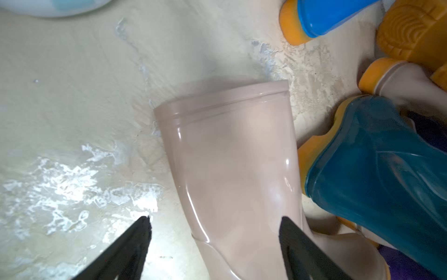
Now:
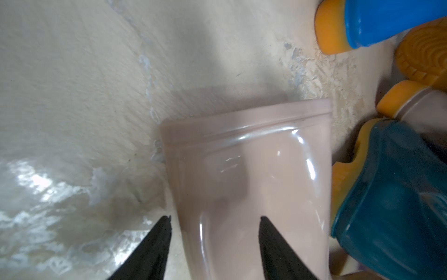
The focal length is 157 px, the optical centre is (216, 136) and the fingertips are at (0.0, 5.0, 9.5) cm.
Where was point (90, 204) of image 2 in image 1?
[115, 163]
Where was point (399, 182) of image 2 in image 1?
[362, 145]
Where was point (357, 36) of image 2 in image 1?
[311, 28]
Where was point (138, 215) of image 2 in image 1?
[146, 173]
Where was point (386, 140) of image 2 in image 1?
[358, 113]
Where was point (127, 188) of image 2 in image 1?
[138, 154]
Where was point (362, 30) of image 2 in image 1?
[312, 23]
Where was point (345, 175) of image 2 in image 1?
[317, 144]
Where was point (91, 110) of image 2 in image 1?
[111, 103]
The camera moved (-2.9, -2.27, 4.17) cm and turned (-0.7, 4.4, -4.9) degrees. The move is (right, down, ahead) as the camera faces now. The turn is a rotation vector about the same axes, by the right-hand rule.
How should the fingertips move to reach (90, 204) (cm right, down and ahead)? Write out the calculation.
Match in image 1: (115, 163)
Lens distortion: small
With the camera's turn undone = (115, 163) rotated by (0.7, -4.4, 4.9) degrees = (95, 153)
Parallax in y = 153 − 204 = -51 px
Pixels from centre = 153 − 136 = 17 px
Depth = (focal length × move down − pixels from centre × move ahead) ÷ parallax = (157 × (-2.27) − 17 × 4.17) ÷ (-51) = (-356.39 − 70.89) ÷ (-51) = -427.28 ÷ (-51) = 8.4 cm
Right of the camera ≈ -6.7 cm
Down from the camera ≈ 3.4 cm
From the fingertips = (right, down, depth) − fingertips = (-6.7, 3.4, 8.4) − (0.0, 5.0, 9.5) = (-6.7, -1.6, -1.1) cm
If I closed now, would that point be between the fingertips? no
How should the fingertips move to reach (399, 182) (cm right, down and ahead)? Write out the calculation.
Match in image 1: (362, 145)
Lens distortion: small
With the camera's turn undone = (362, 145) rotated by (0.7, -4.4, 4.9) degrees = (340, 154)
Parallax in x = 340 − 399 = -59 px
Pixels from centre = 340 − 216 = 124 px
Depth = (focal length × move right − pixels from centre × move ahead) ÷ parallax = (157 × (-2.9) − 124 × 4.17) ÷ (-59) = (-455.3 − 517.08) ÷ (-59) = -972.38 ÷ (-59) = 16.5 cm
Right of the camera ≈ 19.4 cm
Down from the camera ≈ 4.6 cm
From the fingertips = (right, down, depth) − fingertips = (19.4, 4.6, 16.5) − (0.0, 5.0, 9.5) = (19.4, -0.4, 7.0) cm
If I closed now, would that point be between the fingertips? no
